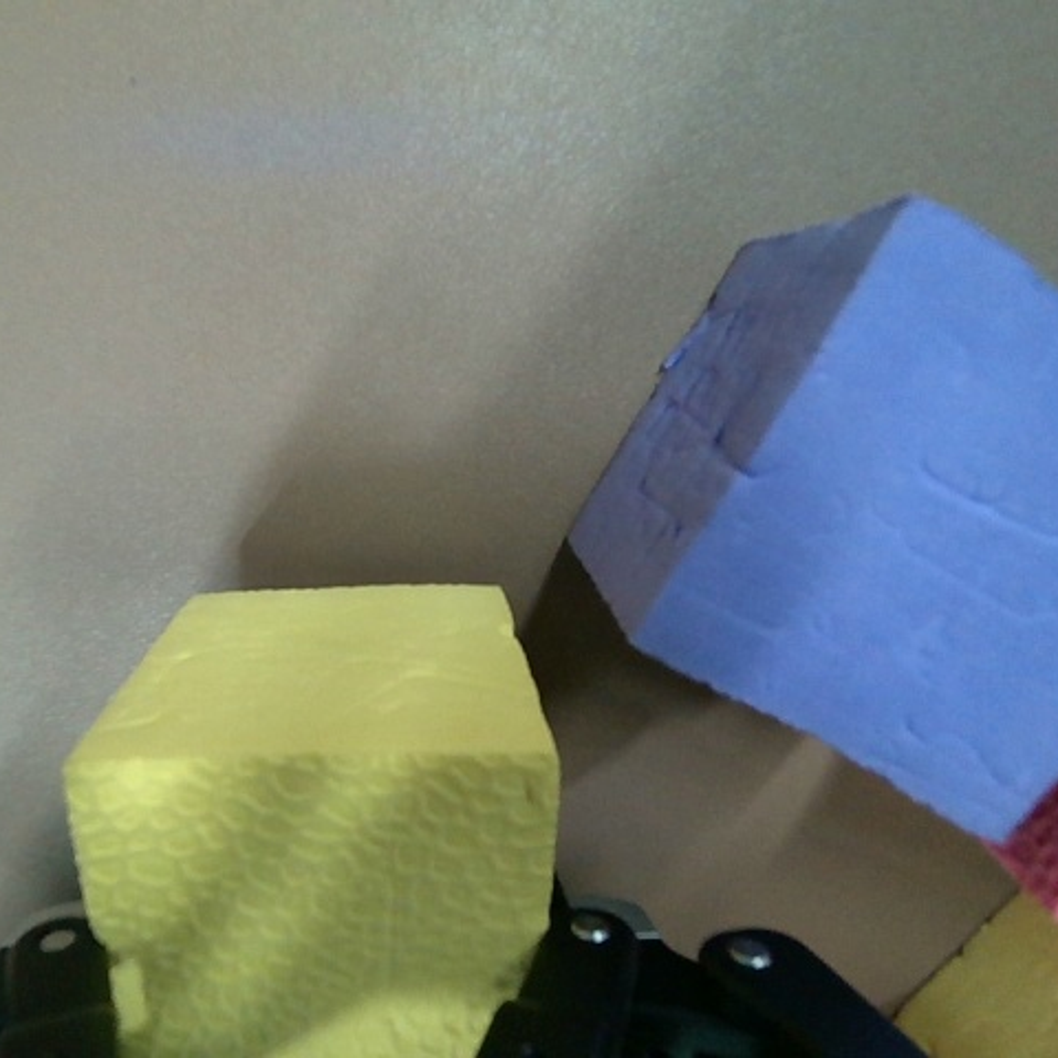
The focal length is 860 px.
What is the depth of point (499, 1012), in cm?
8.9
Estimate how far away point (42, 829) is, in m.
0.19
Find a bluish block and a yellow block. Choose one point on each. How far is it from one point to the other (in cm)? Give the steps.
Bluish block: at (843, 523), depth ≈ 10.3 cm
Yellow block: at (314, 787), depth ≈ 10.2 cm
Difference across the image ≈ 7.1 cm
Depth difference = 10.3 − 10.2 = 0.1 cm
Distance = √(difference across the image² + depth difference²) = √(7.1² + 0.1²) = 7.1 cm
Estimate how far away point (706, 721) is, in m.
0.17
